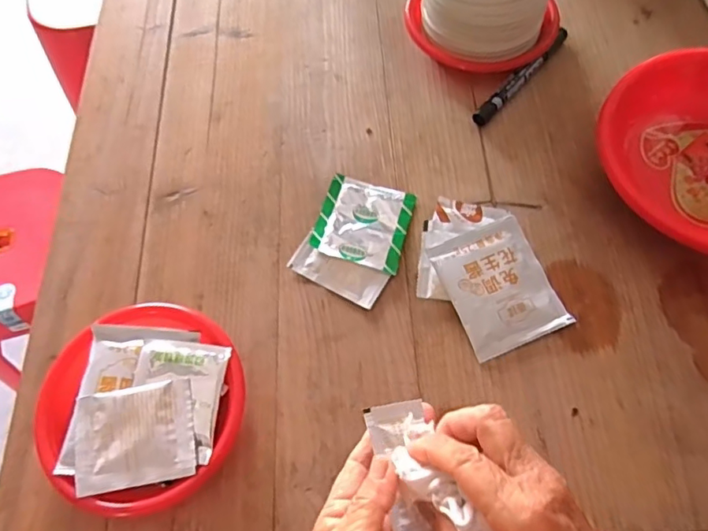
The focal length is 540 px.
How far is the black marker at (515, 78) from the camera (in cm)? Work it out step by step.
Edges: (566, 30), (475, 123)
Actual size across the line of sight ≈ 12.2 cm
Size in the image = sqrt((566 - 475)^2 + (123 - 30)^2) = 130 px
Depth = focal length * actual size / size in the image = 540 * 12.2 / 130 = 50.7 cm
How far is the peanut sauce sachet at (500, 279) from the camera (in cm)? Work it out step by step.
Edges: (471, 229), (526, 344)
Actual size across the line of sight ≈ 9.7 cm
Size in the image = sqrt((526 - 471)^2 + (344 - 229)^2) = 127 px
Depth = focal length * actual size / size in the image = 540 * 9.7 / 127 = 41.2 cm
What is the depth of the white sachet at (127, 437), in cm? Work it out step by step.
Edges: (76, 440), (195, 440)
Actual size across the line of sight ≈ 8.1 cm
Size in the image = 195 - 76 = 119 px
Depth = focal length * actual size / size in the image = 540 * 8.1 / 119 = 36.8 cm
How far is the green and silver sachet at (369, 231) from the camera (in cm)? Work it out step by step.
Edges: (319, 212), (406, 235)
Actual size across the line of sight ≈ 7.4 cm
Size in the image = sqrt((406 - 319)^2 + (235 - 212)^2) = 90 px
Depth = focal length * actual size / size in the image = 540 * 7.4 / 90 = 44.4 cm
